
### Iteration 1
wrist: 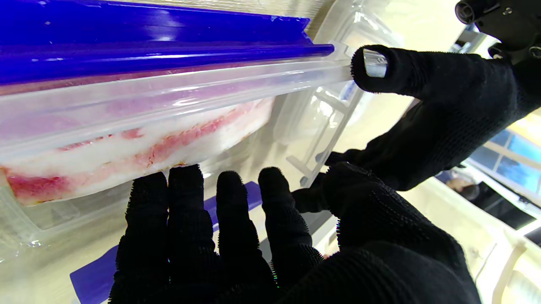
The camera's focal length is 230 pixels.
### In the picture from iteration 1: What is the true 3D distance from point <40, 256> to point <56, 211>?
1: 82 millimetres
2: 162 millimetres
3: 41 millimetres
3

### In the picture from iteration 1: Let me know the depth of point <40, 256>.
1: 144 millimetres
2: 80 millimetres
1


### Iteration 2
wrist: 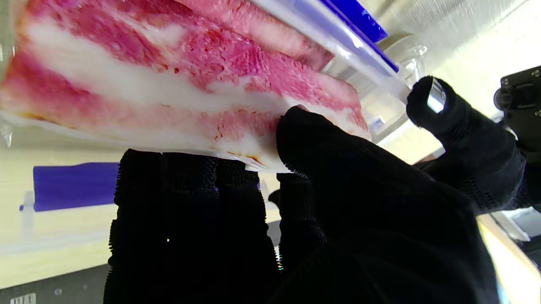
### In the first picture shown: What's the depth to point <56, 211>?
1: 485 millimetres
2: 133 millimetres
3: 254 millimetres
2


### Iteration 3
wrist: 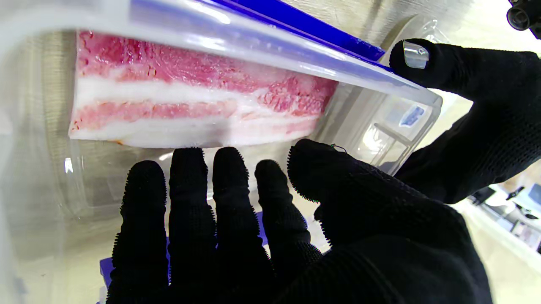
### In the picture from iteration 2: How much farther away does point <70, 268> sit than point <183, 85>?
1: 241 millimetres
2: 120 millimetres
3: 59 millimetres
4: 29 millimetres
1

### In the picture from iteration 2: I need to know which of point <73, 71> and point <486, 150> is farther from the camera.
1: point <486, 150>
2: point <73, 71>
1


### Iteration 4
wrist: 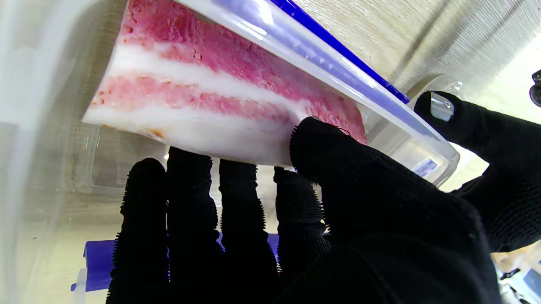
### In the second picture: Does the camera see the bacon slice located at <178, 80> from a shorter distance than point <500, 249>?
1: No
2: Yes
2

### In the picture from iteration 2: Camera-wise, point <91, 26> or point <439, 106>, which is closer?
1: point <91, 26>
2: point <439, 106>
1

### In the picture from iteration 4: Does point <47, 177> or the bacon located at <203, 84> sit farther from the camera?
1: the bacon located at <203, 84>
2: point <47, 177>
2

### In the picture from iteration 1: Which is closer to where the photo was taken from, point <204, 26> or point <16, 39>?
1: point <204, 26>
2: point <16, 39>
2

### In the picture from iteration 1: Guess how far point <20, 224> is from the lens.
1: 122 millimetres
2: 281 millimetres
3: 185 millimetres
1

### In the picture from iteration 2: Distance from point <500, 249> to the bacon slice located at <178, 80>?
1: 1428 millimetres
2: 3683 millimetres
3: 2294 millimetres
3

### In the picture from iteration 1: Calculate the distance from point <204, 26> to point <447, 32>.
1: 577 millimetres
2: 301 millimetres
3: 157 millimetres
1

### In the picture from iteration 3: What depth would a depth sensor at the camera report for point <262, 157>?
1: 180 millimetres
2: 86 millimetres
1

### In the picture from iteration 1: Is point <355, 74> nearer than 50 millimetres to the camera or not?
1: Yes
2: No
2

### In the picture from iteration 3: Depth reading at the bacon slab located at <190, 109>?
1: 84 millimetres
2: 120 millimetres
2

